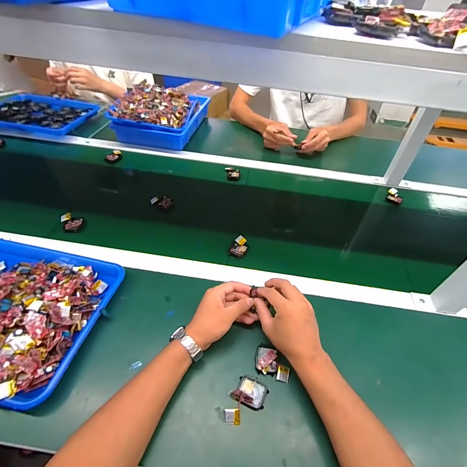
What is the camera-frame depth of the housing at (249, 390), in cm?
41.3
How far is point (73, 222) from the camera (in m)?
0.62
